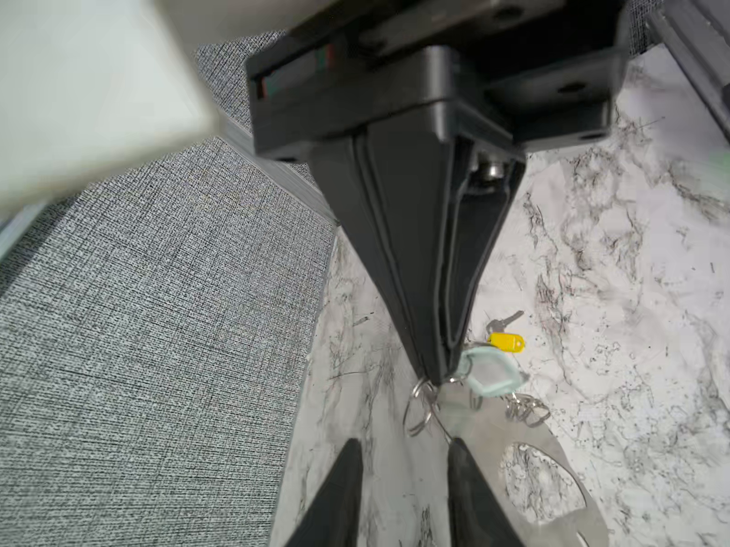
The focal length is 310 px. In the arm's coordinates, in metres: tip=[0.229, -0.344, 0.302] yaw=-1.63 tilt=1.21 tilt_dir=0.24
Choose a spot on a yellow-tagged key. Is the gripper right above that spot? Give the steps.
Yellow-tagged key: at (511, 343)
Going straight down, the gripper lands at: (597, 498)
Offset right in the image ≈ -0.042 m
Offset up in the image ≈ 0.159 m
Image right, in the arm's axes = (cos(yaw), sin(yaw)) = (cos(-1.63), sin(-1.63)) = (-0.059, -0.998)
Image up, in the arm's axes = (-sin(yaw), cos(yaw)) = (0.998, -0.059)
Move = offset right × image right + offset up × image up = -0.042 × (-0.059, -0.998) + 0.159 × (0.998, -0.059) = (0.161, 0.033) m
New position = tip + move = (0.229, -0.344) + (0.161, 0.033) = (0.390, -0.311) m
Length of the move = √(0.161² + 0.033²) = 0.164 m
Lined up (within 0.02 m)? 0.164 ≥ 0.02, so no
